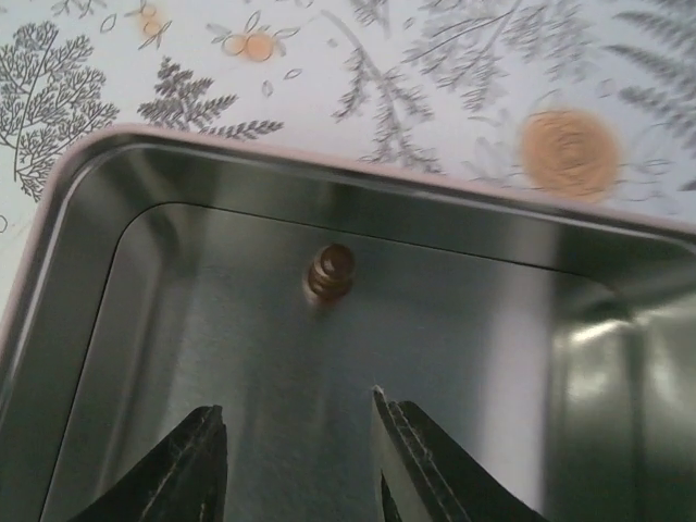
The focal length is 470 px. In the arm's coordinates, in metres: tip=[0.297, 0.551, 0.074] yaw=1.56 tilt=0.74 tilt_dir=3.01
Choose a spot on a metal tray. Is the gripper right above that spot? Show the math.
Metal tray: at (546, 315)
Where the gripper would land: (293, 422)
Offset right in the picture ≈ 0.090 m
Offset up in the picture ≈ 0.035 m
Picture right, in the arm's axes = (cos(yaw), sin(yaw)) = (cos(1.56), sin(1.56)) = (0.011, 1.000)
Picture up, in the arm's axes = (-sin(yaw), cos(yaw)) = (-1.000, 0.011)
Move = offset right · picture right + offset up · picture up = 0.090 · (0.011, 1.000) + 0.035 · (-1.000, 0.011) = (-0.034, 0.090) m
Target = tip + move = (0.297, 0.551) + (-0.034, 0.090) = (0.263, 0.641) m
Distance to move = √((-0.034)² + 0.090²) = 0.096 m
Lined up (within 0.02 m)? 0.096 ≥ 0.02, so no
